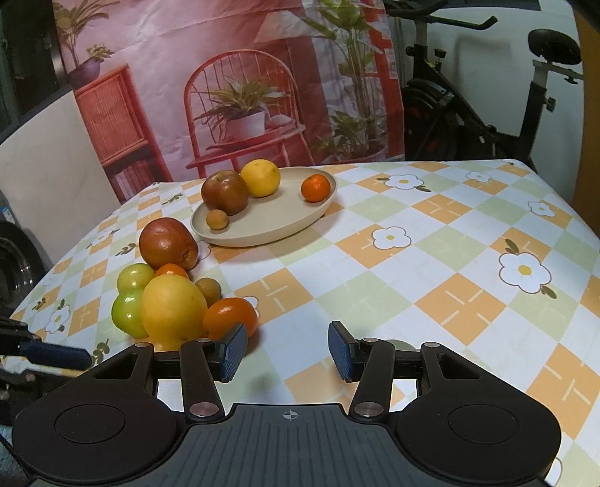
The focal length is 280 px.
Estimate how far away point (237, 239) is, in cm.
29.0
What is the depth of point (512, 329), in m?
0.148
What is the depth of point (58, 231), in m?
1.019
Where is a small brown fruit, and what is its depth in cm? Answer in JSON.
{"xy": [216, 219], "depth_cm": 34.5}
